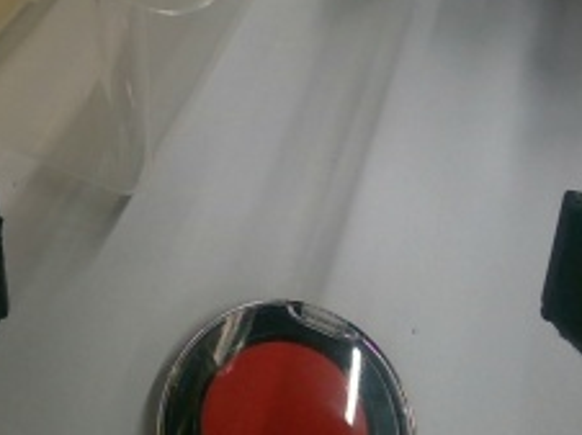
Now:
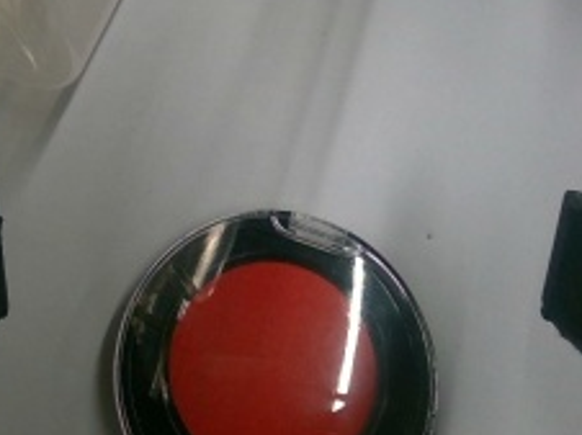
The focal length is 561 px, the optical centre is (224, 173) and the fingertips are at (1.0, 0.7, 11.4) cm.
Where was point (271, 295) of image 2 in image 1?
[283, 370]
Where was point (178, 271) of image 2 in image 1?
[210, 346]
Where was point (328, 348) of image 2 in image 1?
[328, 416]
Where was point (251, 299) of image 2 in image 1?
[266, 372]
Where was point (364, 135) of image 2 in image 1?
[363, 245]
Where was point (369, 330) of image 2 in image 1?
[362, 403]
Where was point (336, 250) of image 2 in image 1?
[337, 336]
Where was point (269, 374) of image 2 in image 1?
out of view
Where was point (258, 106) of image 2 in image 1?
[279, 216]
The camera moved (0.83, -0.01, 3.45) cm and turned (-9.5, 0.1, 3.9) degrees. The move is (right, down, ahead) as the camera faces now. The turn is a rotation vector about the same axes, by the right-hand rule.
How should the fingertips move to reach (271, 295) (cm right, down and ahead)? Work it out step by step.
Match in image 1: (283, 370)
Lens distortion: small
With the camera's turn undone = (283, 370) rotated by (9.5, -0.1, -3.9) degrees = (289, 266)
Shift in y = 266 - 295 = -29 px
Pixels from centre = 266 - 173 = 93 px
Depth = (focal length · move down - pixels from centre · move ahead) / shift = (561 · (-0.01) - 93 · 3.45) / (-29) = (-5.61 - 320.85) / (-29) = -326.46 / (-29) = 11.3 cm
Right of the camera = (x - centre x) · depth / focal length = (271 - 224) · 11.3 / 561 = 0.9 cm
Down from the camera = (y - centre y) · depth / focal length = (295 - 173) · 11.3 / 561 = 2.5 cm
Offset = (right, down, depth) - fingertips = (0.9, 2.5, 11.3) - (1.0, 0.7, 11.4) = (-0.1, 1.8, -0.1) cm
Between the fingers? maybe
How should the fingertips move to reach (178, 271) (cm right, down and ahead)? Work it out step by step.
Match in image 1: (210, 346)
Lens distortion: small
With the camera's turn undone = (210, 346) rotated by (9.5, -0.1, -3.9) degrees = (218, 249)
Shift in x = 218 - 178 = 40 px
Pixels from centre = 218 - 224 = -6 px
Depth = (focal length · move right - pixels from centre · move ahead) / shift = (561 · 0.83 - (-6) · 3.45) / 40 = (465.63 - (-20.7)) / 40 = 486.33 / 40 = 12.2 cm
Right of the camera = (x - centre x) · depth / focal length = (178 - 224) · 12.2 / 561 = -1.0 cm
Down from the camera = (y - centre y) · depth / focal length = (271 - 173) · 12.2 / 561 = 2.1 cm
Offset = (right, down, depth) - fingertips = (-1.0, 2.1, 12.2) - (1.0, 0.7, 11.4) = (-2.0, 1.4, 0.8) cm
Between the fingers? maybe
